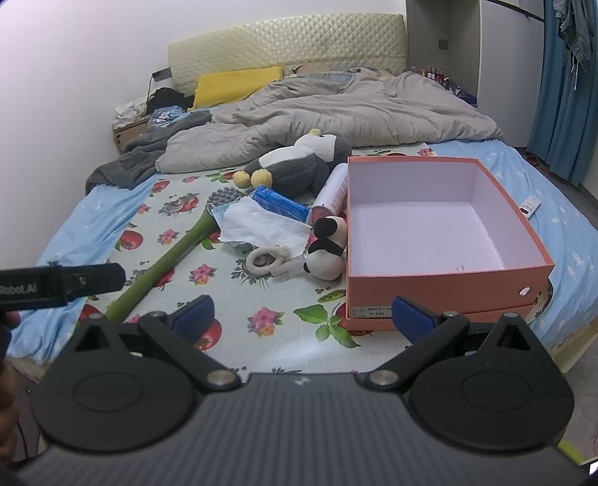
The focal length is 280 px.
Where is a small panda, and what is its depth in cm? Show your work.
Location: (324, 262)
Edges: (321, 278), (337, 216)
Size in the image = √((337 − 321)² + (278 − 216)²) = 64 px
Real size ≈ 10.4 cm
Distance = focal length × real size / size in the image = 280 × 10.4 / 64 = 45.5 cm
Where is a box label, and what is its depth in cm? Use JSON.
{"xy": [383, 311], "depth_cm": 35.0}
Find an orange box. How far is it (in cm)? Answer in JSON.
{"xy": [437, 233], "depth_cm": 52.3}
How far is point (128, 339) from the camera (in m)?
0.07
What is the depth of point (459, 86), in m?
1.73
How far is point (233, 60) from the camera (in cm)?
173.9
